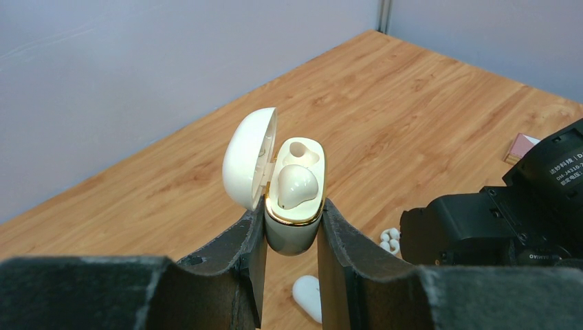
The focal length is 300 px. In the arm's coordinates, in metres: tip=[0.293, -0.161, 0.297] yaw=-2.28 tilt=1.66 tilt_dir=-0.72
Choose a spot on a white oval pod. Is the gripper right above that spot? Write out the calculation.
White oval pod: at (306, 298)
Where the gripper would land: (294, 202)
Gap right in the picture: about -0.010 m, ignoring height (the point only appears right of the landing spot because of the viewpoint)
Gap up in the picture: about 0.050 m, ignoring height (the point only appears below the landing spot because of the viewpoint)
Picture right, in the arm's axes = (cos(yaw), sin(yaw)) = (cos(-2.28), sin(-2.28)) = (-0.651, -0.759)
Picture up, in the arm's axes = (-sin(yaw), cos(yaw)) = (0.759, -0.651)
Move = gap right * picture right + gap up * picture up = -0.010 * (-0.651, -0.759) + 0.050 * (0.759, -0.651) = (0.044, -0.025) m
Goal = tip + move = (0.293, -0.161) + (0.044, -0.025) = (0.337, -0.186) m
Distance to move = sqrt(0.044^2 + (-0.025)^2) = 0.051 m
Lined up (within 0.02 m)? 0.051 >= 0.02, so no
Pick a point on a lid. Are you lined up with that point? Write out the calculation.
Lid: at (249, 166)
Where the gripper would land: (294, 202)
Gap right in the picture: about -0.010 m
Gap up in the picture: about -0.021 m, ignoring height (the point only appears above the landing spot because of the viewpoint)
Picture right, in the arm's axes = (cos(yaw), sin(yaw)) = (cos(-2.28), sin(-2.28)) = (-0.651, -0.759)
Picture up, in the arm's axes = (-sin(yaw), cos(yaw)) = (0.759, -0.651)
Move = gap right * picture right + gap up * picture up = -0.010 * (-0.651, -0.759) + (-0.021) * (0.759, -0.651) = (-0.009, 0.021) m
Goal = tip + move = (0.293, -0.161) + (-0.009, 0.021) = (0.284, -0.140) m
Distance to move = sqrt((-0.009)^2 + 0.021^2) = 0.023 m
Lined up (within 0.02 m)? 0.023 >= 0.02, so no
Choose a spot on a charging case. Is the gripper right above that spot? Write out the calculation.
Charging case: at (291, 236)
Where the gripper would land: (294, 202)
Gap right in the picture: about 0.002 m
Gap up in the picture: about -0.034 m
Picture right, in the arm's axes = (cos(yaw), sin(yaw)) = (cos(-2.28), sin(-2.28)) = (-0.651, -0.759)
Picture up, in the arm's axes = (-sin(yaw), cos(yaw)) = (0.759, -0.651)
Move = gap right * picture right + gap up * picture up = 0.002 * (-0.651, -0.759) + (-0.034) * (0.759, -0.651) = (-0.027, 0.021) m
Goal = tip + move = (0.293, -0.161) + (-0.027, 0.021) = (0.266, -0.140) m
Distance to move = sqrt((-0.027)^2 + 0.021^2) = 0.034 m
Lined up (within 0.02 m)? 0.034 >= 0.02, so no
